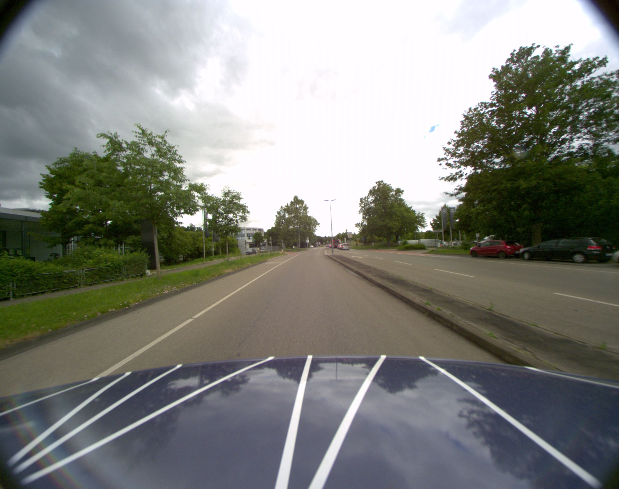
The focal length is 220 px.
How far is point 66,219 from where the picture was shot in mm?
17551

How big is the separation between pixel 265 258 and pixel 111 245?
1312cm

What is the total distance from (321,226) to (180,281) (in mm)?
66010

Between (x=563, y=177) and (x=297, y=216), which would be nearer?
(x=563, y=177)

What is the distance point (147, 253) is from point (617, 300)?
79.5 ft

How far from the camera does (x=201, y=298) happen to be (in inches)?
297

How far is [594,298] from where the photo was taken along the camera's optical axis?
6.01 meters

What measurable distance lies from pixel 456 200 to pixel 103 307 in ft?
87.4

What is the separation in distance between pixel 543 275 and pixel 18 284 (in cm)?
2236

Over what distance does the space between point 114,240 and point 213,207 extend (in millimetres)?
9336

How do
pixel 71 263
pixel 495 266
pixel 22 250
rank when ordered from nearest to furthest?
1. pixel 495 266
2. pixel 71 263
3. pixel 22 250

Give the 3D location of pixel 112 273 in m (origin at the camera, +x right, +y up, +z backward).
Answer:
(-11.87, -1.58, -13.04)

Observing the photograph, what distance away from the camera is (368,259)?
77.5 ft

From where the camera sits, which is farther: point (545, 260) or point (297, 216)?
point (297, 216)

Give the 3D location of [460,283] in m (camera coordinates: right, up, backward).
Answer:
(6.01, -1.47, -8.73)

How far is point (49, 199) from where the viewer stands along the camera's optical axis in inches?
652

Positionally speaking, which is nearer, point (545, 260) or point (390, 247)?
point (545, 260)

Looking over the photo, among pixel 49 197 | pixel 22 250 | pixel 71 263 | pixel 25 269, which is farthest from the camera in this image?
pixel 22 250

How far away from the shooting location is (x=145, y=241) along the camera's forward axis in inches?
688

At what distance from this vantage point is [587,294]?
646 cm

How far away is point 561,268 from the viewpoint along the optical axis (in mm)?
12164

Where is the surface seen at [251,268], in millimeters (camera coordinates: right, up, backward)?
(-4676, -1696, -17126)

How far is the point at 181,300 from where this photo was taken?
24.1ft
